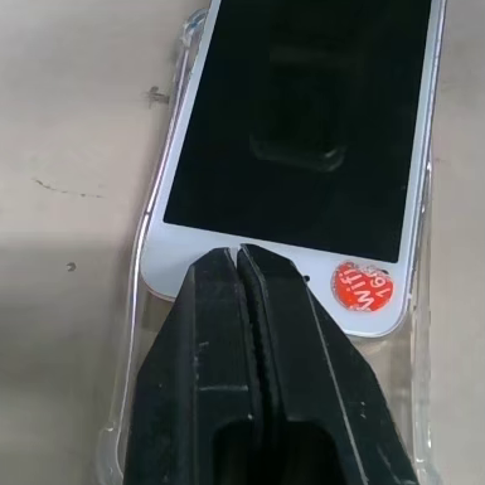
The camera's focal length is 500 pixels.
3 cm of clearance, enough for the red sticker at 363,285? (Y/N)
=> Y
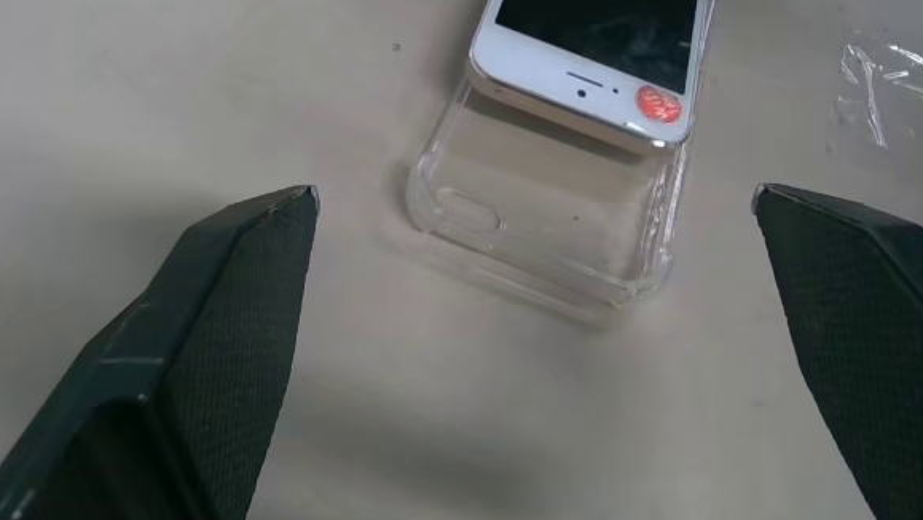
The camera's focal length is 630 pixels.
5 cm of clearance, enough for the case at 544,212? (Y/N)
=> N
